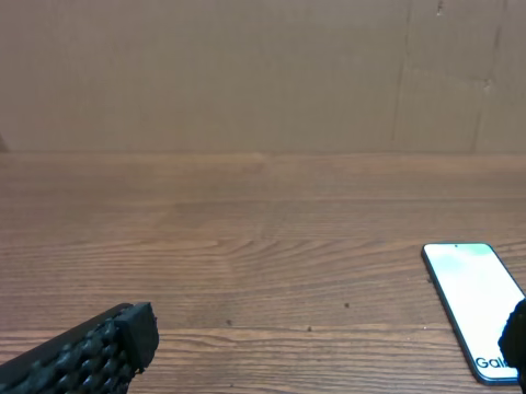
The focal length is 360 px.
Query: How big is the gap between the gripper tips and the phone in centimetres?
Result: approx 27.8 cm
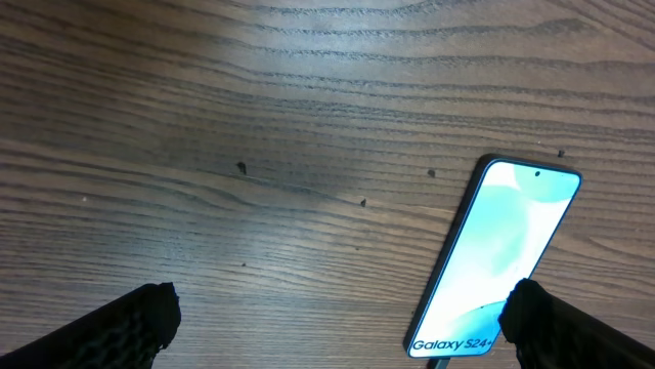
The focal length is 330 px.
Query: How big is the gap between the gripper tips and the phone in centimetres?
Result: approx 16.1 cm
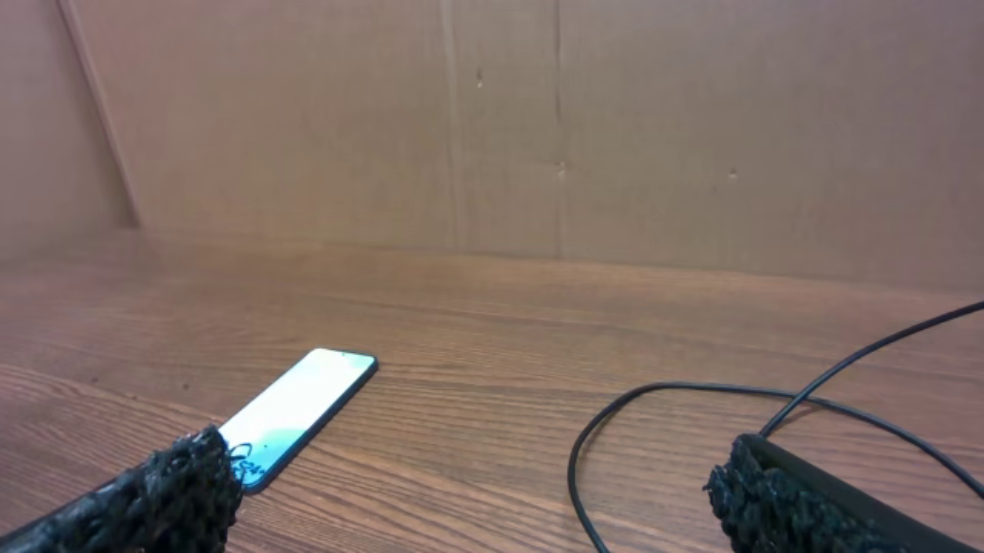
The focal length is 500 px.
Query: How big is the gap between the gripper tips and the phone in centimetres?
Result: approx 34.1 cm
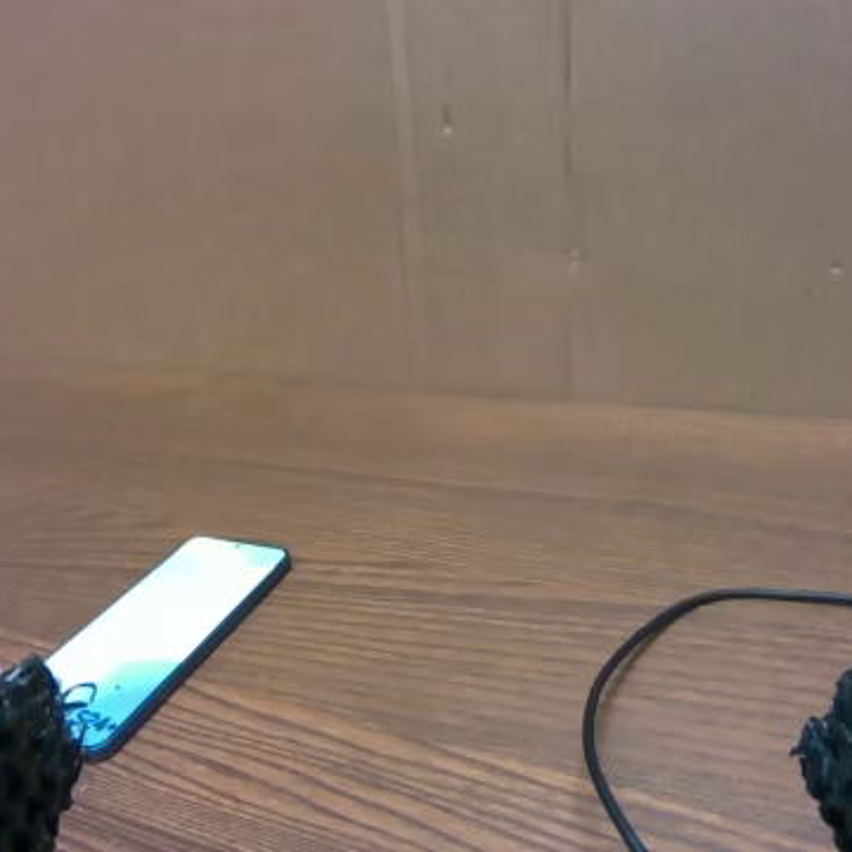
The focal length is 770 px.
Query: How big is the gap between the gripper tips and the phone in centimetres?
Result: approx 34.1 cm
